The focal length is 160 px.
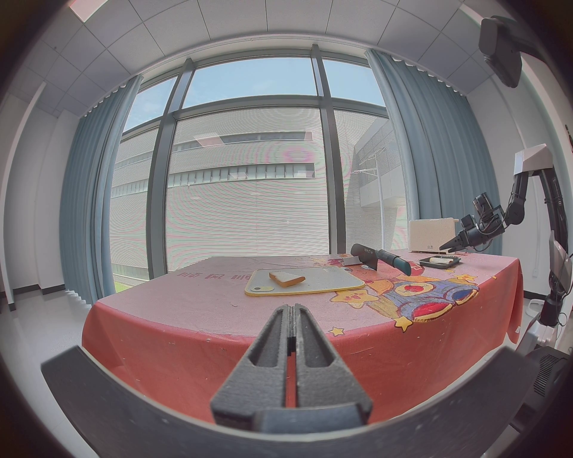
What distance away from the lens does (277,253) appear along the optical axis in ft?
3.984

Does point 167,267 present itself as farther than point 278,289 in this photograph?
Yes

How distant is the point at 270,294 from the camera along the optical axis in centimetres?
27.9

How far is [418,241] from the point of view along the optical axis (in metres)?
0.609

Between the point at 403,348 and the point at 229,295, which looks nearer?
the point at 403,348

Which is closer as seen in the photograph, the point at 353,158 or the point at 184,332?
the point at 184,332

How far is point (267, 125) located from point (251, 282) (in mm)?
1364

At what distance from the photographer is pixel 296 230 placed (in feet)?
3.999

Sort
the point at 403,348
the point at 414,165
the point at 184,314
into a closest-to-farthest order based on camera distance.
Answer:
1. the point at 403,348
2. the point at 184,314
3. the point at 414,165

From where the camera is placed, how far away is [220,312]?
20.9cm

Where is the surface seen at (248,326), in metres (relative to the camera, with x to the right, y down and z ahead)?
(-0.051, 0.129, 0.177)

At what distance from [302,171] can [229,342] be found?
124.1 centimetres

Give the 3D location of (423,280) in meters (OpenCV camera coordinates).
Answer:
(0.315, 0.123, 0.276)

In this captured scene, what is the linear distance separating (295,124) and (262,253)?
1152 millimetres

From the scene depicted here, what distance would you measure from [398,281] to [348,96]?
5.645 feet

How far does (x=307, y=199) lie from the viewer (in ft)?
4.007

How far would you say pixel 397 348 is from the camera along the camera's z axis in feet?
0.453

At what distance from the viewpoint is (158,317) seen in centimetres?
16.3

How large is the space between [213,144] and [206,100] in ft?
1.882

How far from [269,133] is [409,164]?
3.823 feet

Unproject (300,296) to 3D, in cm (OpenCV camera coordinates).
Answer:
(2.3, 12.9, 27.2)

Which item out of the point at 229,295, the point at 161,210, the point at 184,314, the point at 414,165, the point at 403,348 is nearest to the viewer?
the point at 403,348

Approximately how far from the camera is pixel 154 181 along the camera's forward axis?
1.035 metres
